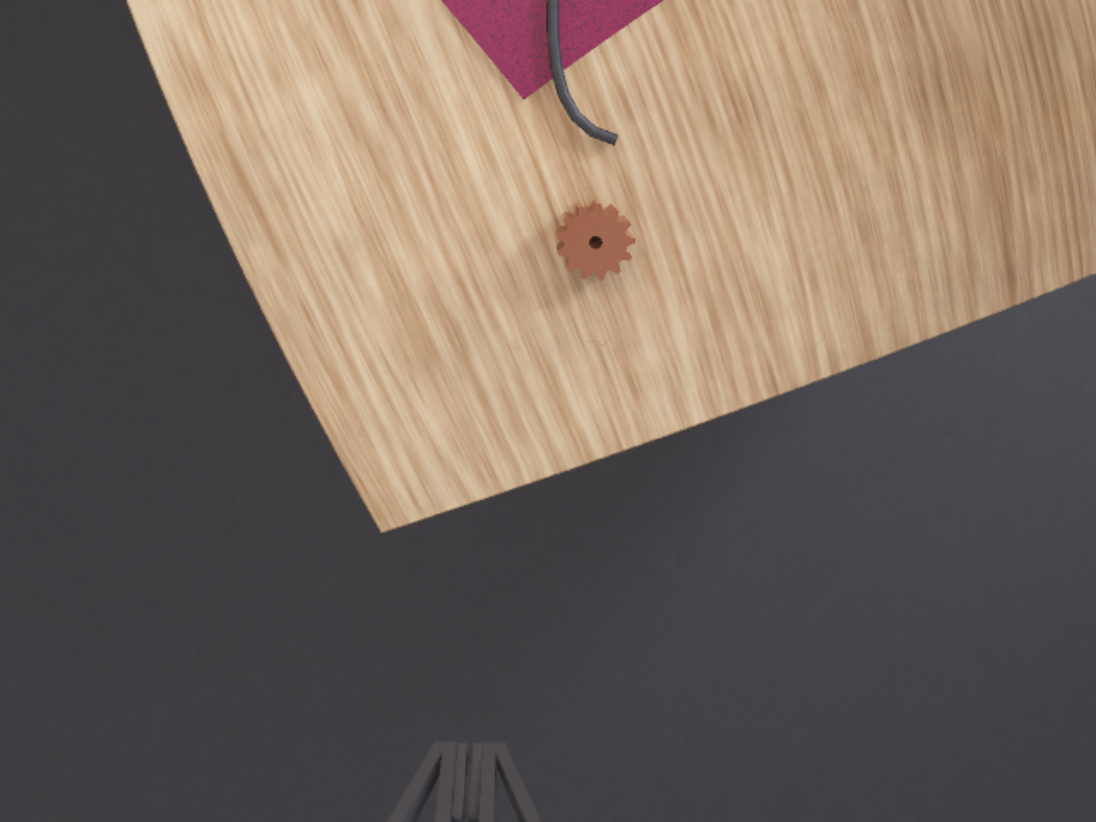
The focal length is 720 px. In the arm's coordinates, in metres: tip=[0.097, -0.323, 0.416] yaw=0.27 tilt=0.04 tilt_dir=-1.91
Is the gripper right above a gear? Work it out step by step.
Gear: pixel (596, 250)
Where the gripper would land: (514, 300)
Gap right in the image ≈ 0.045 m
Gap up in the image ≈ 0.033 m
Image right, in the arm's axes = (cos(yaw), sin(yaw)) = (cos(0.27), sin(0.27)) = (0.964, 0.267)
Image up, in the arm's axes = (-sin(yaw), cos(yaw)) = (-0.267, 0.964)
Move = gap right × image right + gap up × image up = 0.045 × (0.964, 0.267) + 0.033 × (-0.267, 0.964) = (0.035, 0.044) m
Goal = tip + move = (0.097, -0.323) + (0.035, 0.044) = (0.132, -0.279) m
Length of the move = √(0.035² + 0.044²) = 0.056 m
Lined up (within 0.02 m)? 0.056 ≥ 0.02, so no
